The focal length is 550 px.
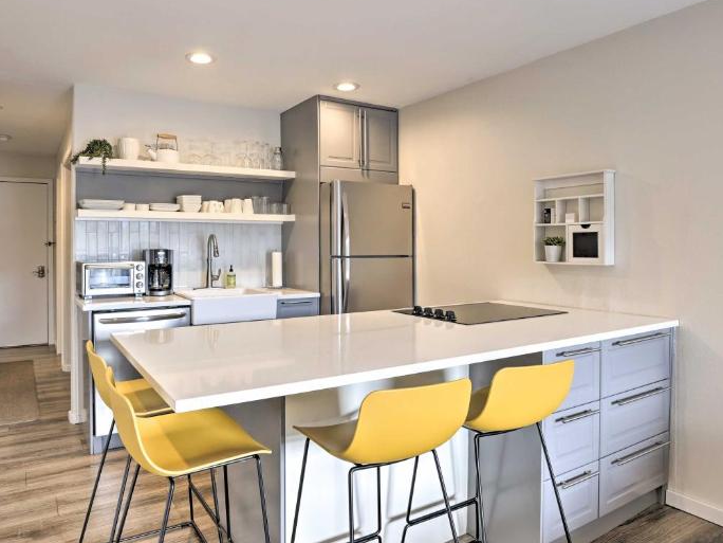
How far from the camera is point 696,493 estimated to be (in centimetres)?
284

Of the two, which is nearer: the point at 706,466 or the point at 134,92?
the point at 706,466

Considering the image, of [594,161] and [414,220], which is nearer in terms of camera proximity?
[594,161]

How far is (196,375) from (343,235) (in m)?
2.59

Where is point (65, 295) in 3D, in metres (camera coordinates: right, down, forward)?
(-2.84, 0.23, 5.03)

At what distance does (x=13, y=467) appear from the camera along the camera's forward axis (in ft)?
9.86

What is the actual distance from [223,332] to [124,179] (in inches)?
86.6

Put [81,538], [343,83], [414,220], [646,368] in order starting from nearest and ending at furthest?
[81,538]
[646,368]
[343,83]
[414,220]

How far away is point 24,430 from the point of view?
3.60 meters

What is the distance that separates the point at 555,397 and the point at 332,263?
2262 millimetres

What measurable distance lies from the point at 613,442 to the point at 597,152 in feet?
4.92

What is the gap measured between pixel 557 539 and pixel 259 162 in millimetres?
3119

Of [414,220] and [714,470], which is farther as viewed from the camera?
[414,220]

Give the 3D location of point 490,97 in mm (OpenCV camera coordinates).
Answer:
(835, -1140, 3671)

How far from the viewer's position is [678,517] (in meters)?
2.80

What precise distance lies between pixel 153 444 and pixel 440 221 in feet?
9.31

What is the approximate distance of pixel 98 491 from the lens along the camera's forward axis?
2.77 meters

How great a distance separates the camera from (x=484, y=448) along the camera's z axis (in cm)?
245

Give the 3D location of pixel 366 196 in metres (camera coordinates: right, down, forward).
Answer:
(0.02, -0.57, 4.18)

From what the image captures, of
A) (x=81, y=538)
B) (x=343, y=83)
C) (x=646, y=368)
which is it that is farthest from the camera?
(x=343, y=83)

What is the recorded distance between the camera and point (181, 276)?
4.17 m

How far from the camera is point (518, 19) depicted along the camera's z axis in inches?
108

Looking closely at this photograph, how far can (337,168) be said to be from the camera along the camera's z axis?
13.6 feet
